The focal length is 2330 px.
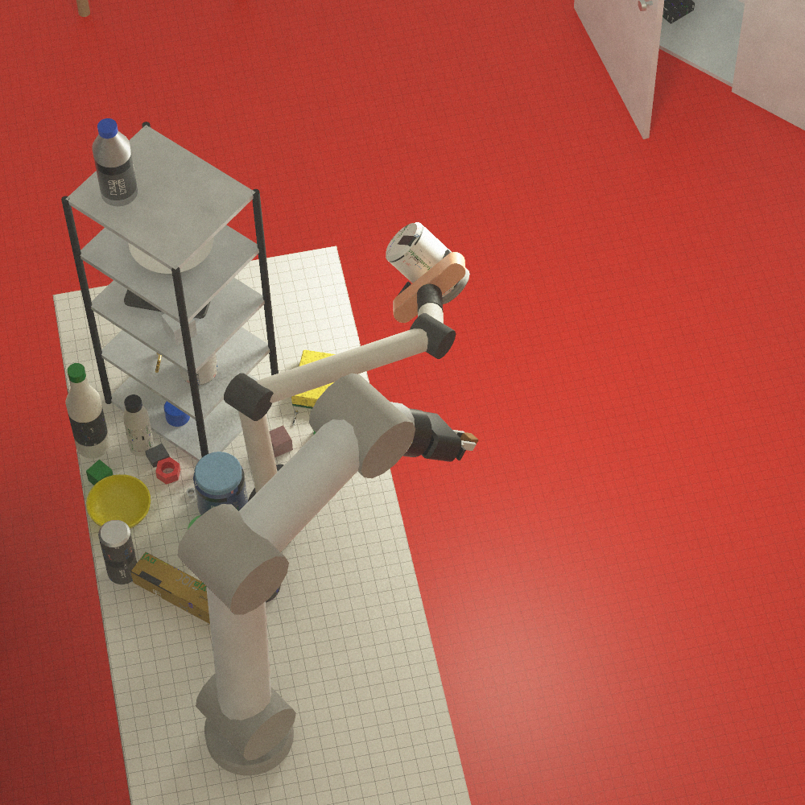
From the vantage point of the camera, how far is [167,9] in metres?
5.635

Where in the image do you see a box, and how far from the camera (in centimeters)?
(171, 585), 392.4 centimeters

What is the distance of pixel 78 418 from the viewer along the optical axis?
157.86 inches

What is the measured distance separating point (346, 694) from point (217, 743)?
23.3cm

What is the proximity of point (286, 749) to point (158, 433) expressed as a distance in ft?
2.203

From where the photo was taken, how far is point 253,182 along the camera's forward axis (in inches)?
209.92

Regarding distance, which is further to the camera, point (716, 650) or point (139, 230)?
point (716, 650)

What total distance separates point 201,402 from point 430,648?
0.574 meters

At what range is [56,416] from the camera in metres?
4.982

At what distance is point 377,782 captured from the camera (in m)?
3.762

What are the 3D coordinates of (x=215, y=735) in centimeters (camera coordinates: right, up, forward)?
(-30.3, -53.8, 377.5)

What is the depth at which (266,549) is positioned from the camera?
3.314m

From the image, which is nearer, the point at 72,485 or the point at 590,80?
the point at 72,485

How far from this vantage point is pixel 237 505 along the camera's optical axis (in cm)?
400.0

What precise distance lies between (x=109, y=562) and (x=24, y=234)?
1535mm

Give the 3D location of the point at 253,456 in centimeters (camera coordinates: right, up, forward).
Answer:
(-24.0, -8.8, 377.1)

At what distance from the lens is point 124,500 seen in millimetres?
4062

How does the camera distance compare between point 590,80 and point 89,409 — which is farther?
point 590,80

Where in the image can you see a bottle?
[137,426]
